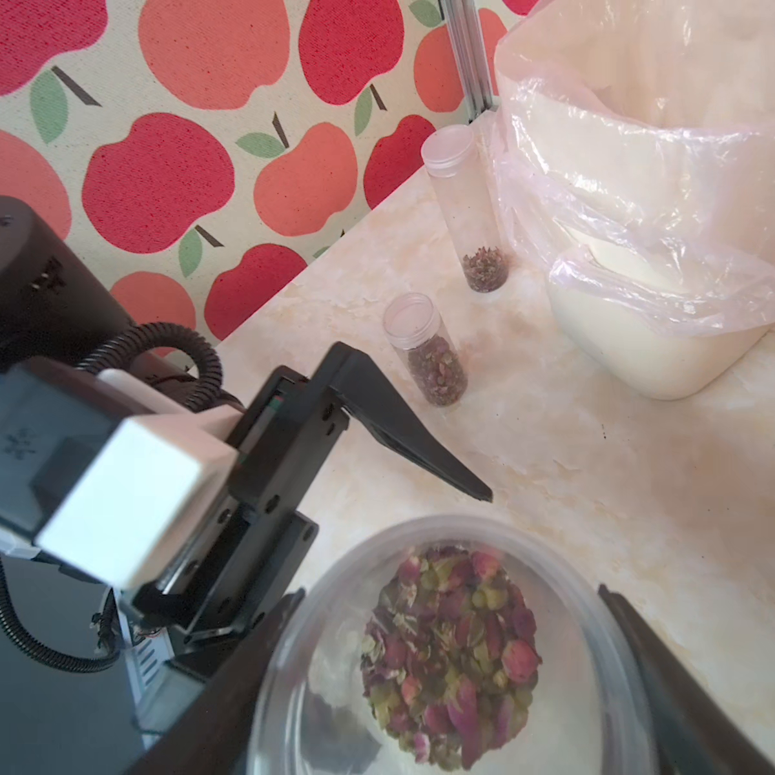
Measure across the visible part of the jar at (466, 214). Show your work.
Real span ≈ 18.1 cm
Edges: (443, 127), (487, 292)
Span in the image = sqrt((487 - 443)^2 + (292 - 127)^2) = 171 px
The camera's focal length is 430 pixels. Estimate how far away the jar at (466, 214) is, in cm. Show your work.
Depth = focal length * real span / span in the image = 430 * 18.1 / 171 = 45.5 cm
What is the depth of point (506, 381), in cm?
47.8
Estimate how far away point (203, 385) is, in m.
0.168
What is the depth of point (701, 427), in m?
0.391
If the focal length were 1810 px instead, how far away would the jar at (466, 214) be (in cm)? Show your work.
Depth = focal length * real span / span in the image = 1810 * 18.1 / 171 = 191.6 cm
